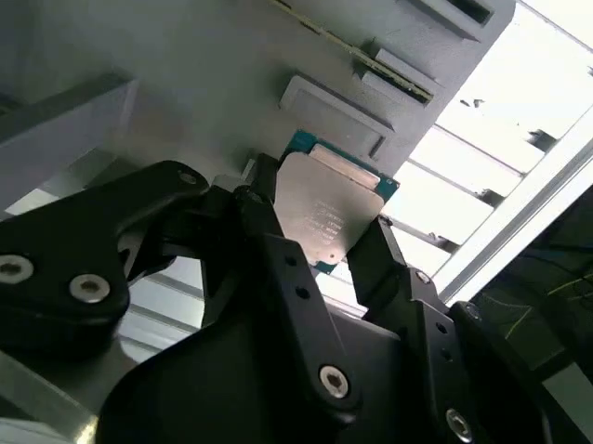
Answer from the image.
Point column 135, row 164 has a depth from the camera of 20.9 centimetres.
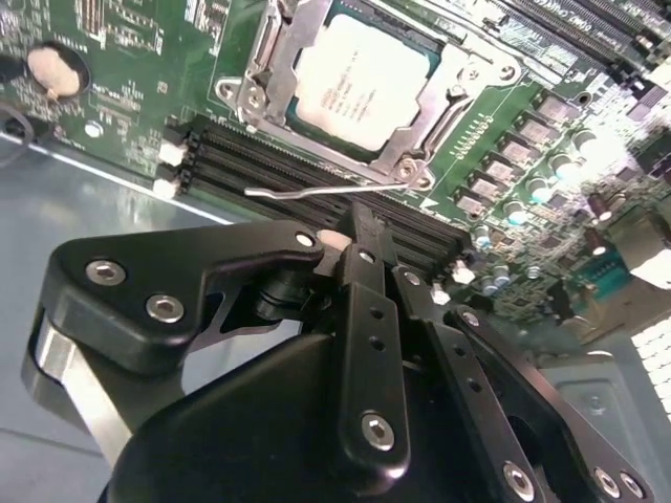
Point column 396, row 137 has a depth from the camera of 17.1 centimetres.
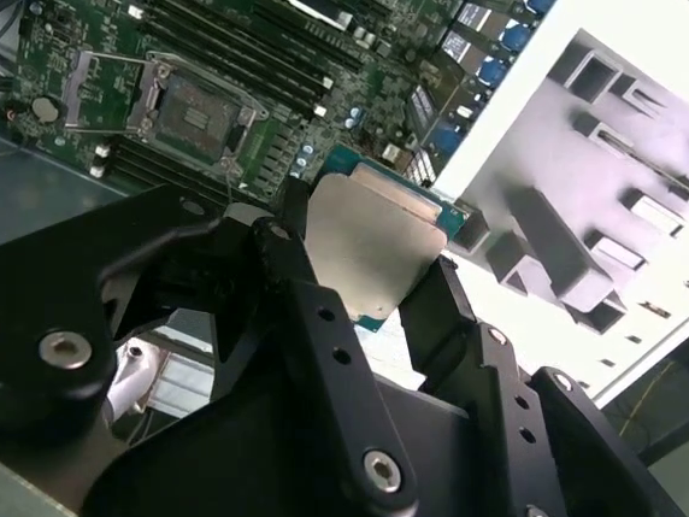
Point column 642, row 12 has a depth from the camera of 35.4 centimetres.
